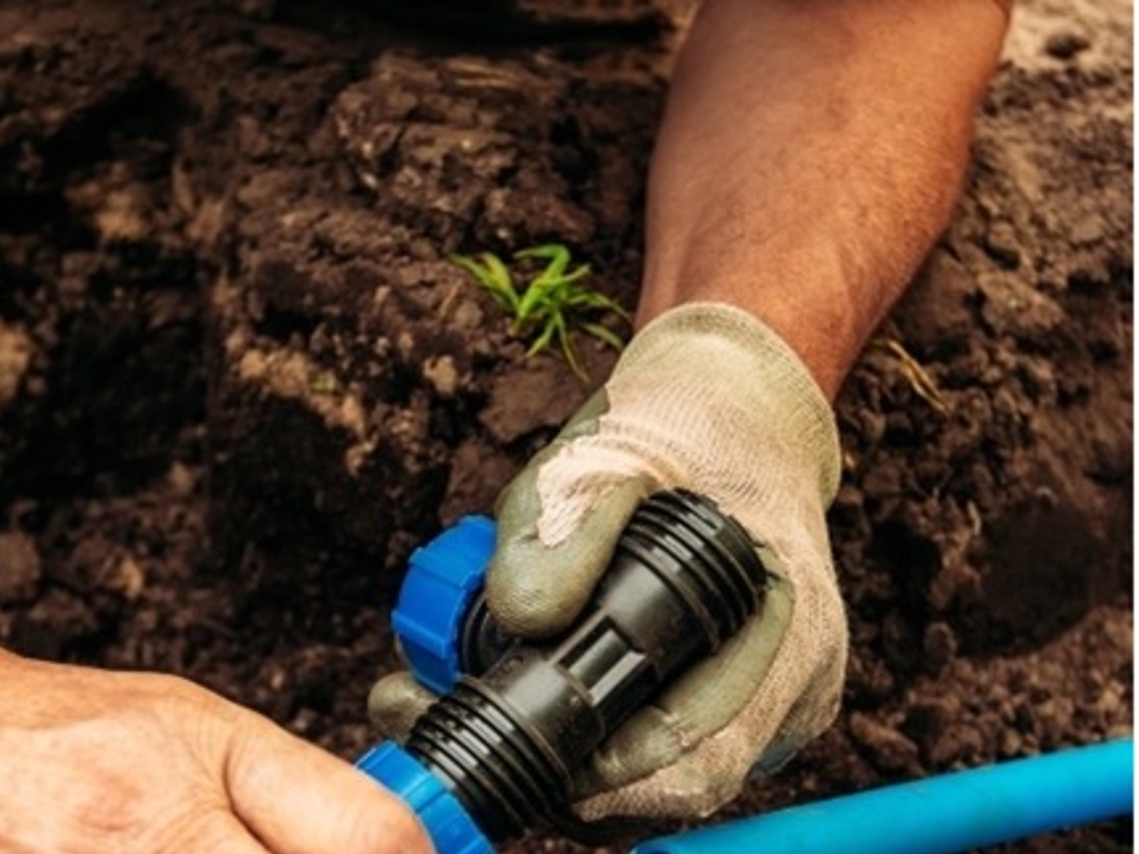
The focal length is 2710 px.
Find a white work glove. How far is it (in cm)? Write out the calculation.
Position in the image: (757, 479)
Edge pixels: (661, 818), (709, 305)
Size in pixels = sqrt((709 - 661)^2 + (818 - 305)^2) = 515 px
Physical size: about 14.0 cm
Depth = focal length * physical size / size in pixels = 2710 * 14.0 / 515 = 73.7 cm
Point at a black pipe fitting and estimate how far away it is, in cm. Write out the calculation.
Position in the image: (587, 664)
Edge pixels: (450, 789), (741, 527)
Size in pixels = sqrt((741 - 450)^2 + (789 - 527)^2) = 392 px
Physical size: about 10.0 cm
Depth = focal length * physical size / size in pixels = 2710 * 10.0 / 392 = 69.1 cm
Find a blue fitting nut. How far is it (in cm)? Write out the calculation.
Position in the image: (442, 598)
Edge pixels: (418, 680), (469, 516)
Size in pixels = sqrt((469 - 418)^2 + (680 - 516)^2) = 172 px
Physical size: about 4.6 cm
Depth = focal length * physical size / size in pixels = 2710 * 4.6 / 172 = 72.5 cm
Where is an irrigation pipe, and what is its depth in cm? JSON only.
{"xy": [870, 836], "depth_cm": 76.0}
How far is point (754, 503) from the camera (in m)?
0.749
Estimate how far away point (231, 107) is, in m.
0.937
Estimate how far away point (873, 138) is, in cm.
86.0
